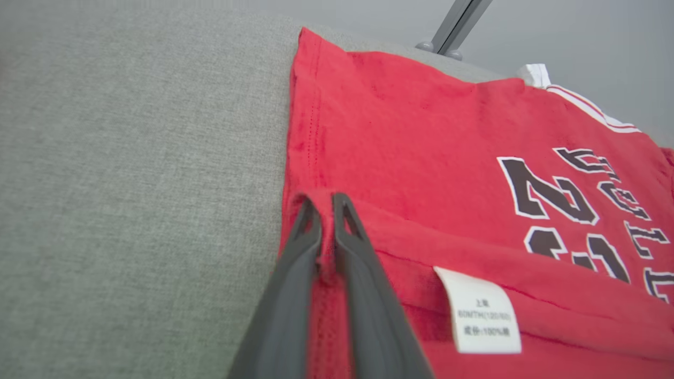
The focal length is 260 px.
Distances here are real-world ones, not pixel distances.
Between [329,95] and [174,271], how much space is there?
0.135 m

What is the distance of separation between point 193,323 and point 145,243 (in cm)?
3.9

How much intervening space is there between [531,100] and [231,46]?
26.8 cm

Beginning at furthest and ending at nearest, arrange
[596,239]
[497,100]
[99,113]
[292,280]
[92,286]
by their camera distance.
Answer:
[497,100] → [596,239] → [99,113] → [92,286] → [292,280]

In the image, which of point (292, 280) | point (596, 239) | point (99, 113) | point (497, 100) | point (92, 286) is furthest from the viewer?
point (497, 100)

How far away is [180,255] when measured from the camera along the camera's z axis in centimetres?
10.8

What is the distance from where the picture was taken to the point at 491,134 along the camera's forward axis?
0.200 meters

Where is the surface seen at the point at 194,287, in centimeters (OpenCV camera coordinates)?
(-5.7, 3.9, 10.4)

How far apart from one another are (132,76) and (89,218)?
0.093m

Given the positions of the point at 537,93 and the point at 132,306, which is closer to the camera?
the point at 132,306

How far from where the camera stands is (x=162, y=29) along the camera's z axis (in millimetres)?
183

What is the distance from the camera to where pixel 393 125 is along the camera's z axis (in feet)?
0.590

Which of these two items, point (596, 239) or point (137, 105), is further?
point (596, 239)

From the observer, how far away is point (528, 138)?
21.0cm

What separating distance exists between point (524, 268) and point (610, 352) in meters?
0.064

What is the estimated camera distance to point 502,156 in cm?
18.9

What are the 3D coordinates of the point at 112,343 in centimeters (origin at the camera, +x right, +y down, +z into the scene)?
(-8.0, 5.5, 8.9)

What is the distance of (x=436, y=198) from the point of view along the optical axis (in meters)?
0.155

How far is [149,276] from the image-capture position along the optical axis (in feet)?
0.333

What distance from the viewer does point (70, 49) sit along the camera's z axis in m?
0.151

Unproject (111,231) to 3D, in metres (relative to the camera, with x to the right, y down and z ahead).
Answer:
(-0.094, 0.018, 0.106)

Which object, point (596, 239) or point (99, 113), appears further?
point (596, 239)
